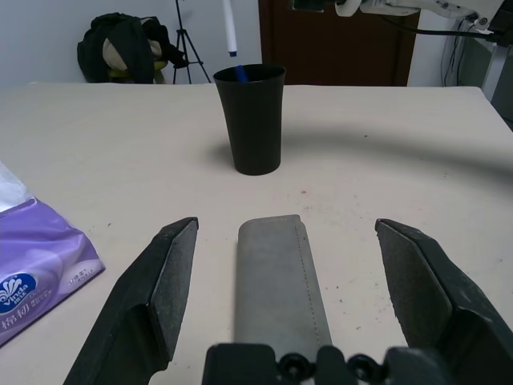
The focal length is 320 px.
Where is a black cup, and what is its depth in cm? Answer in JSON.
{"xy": [252, 117], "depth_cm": 33.5}
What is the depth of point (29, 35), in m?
1.330
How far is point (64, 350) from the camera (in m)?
0.211
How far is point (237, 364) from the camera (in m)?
0.056
